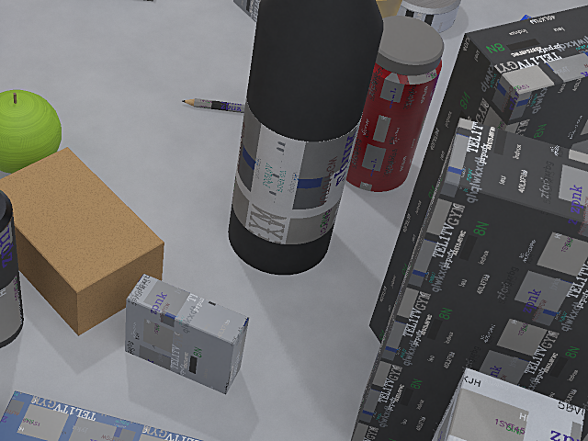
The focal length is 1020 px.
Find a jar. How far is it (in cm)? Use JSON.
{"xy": [396, 104], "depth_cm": 84.2}
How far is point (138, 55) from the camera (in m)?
1.009
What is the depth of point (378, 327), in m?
0.811
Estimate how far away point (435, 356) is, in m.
0.637
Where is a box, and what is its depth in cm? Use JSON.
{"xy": [78, 240], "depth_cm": 77.3}
